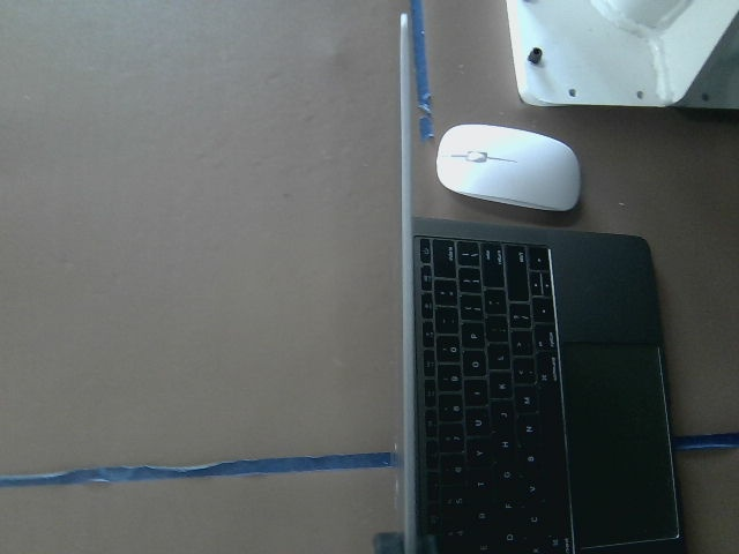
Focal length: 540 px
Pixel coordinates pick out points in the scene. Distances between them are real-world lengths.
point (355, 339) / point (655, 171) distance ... 28 cm.
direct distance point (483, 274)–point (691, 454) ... 21 cm.
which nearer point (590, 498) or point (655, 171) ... Point (590, 498).
